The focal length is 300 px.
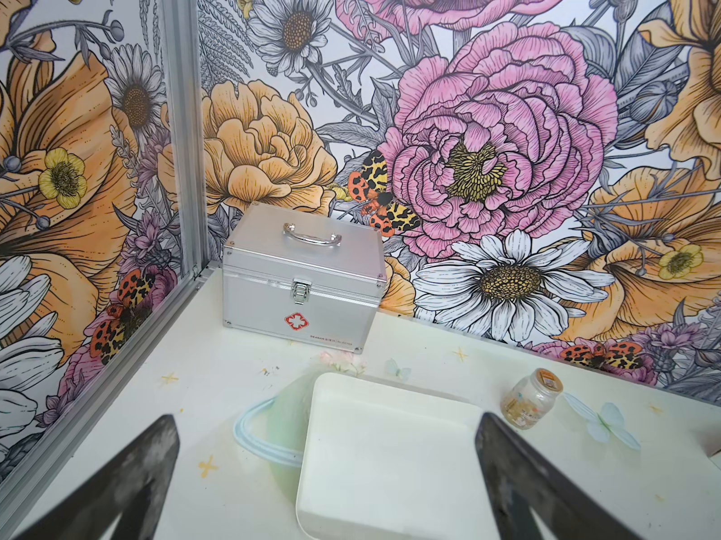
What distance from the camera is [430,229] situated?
58.1 centimetres

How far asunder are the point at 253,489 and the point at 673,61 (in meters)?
0.727

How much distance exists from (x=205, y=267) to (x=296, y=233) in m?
0.305

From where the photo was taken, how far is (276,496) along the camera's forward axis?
1.180ft

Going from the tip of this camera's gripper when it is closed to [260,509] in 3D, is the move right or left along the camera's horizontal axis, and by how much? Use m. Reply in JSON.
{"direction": "left", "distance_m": 0.107}

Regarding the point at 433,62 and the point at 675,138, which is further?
the point at 675,138

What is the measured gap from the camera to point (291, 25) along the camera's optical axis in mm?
425

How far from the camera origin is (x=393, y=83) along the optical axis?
458 millimetres

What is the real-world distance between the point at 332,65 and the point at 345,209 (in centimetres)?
22.2

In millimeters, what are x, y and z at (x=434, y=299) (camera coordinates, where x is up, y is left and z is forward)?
(-56, -152, 664)

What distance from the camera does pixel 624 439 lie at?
0.571m

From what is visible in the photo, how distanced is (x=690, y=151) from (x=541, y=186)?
7.27 inches

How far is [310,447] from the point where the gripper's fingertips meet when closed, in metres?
0.363

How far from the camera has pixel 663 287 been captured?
59.7 cm

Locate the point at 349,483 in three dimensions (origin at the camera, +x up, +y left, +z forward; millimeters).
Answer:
(-253, 17, 392)

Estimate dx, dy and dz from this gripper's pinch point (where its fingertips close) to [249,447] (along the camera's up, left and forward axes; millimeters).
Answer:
(-169, 136, 293)

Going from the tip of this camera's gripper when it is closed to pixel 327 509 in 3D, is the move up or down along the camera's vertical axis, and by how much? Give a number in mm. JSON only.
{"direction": "down", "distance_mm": 218}

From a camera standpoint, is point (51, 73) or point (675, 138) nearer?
point (51, 73)

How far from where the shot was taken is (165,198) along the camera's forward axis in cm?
50.6

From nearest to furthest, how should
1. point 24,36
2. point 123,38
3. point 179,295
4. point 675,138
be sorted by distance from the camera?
point 24,36, point 123,38, point 675,138, point 179,295

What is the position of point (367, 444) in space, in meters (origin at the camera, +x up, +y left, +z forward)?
(-0.229, -0.007, 0.434)

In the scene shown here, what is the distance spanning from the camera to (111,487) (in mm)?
64

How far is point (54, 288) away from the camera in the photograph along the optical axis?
1.086 feet

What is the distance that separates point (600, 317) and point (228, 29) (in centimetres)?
81.6

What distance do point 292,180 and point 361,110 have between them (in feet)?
0.552

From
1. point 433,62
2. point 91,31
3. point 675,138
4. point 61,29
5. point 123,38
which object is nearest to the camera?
point 61,29

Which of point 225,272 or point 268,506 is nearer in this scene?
point 268,506
